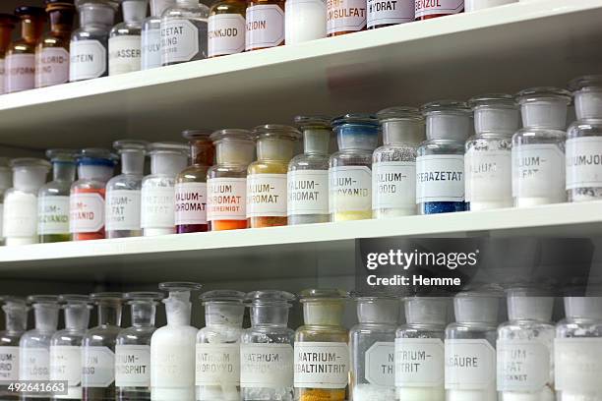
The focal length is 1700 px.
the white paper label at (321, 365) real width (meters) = 0.05
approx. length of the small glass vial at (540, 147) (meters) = 0.11
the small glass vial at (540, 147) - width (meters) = 0.05
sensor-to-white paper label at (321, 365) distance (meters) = 1.73
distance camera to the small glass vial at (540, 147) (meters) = 1.60
